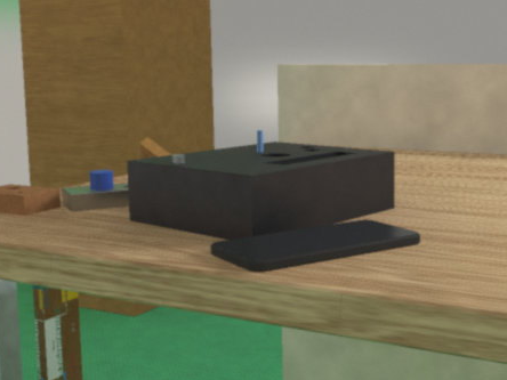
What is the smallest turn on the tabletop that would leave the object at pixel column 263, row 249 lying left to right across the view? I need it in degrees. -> 30°
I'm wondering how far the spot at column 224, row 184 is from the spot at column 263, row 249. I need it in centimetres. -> 9 cm
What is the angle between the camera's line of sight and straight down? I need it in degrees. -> 81°
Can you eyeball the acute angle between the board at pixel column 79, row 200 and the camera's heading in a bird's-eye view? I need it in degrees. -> 68°
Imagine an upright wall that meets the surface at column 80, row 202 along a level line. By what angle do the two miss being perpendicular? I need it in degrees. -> 90°
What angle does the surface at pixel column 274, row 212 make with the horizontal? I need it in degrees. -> 90°
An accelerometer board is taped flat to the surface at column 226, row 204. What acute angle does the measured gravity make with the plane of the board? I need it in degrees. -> 0°
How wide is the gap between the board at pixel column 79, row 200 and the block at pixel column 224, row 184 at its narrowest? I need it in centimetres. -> 5 cm
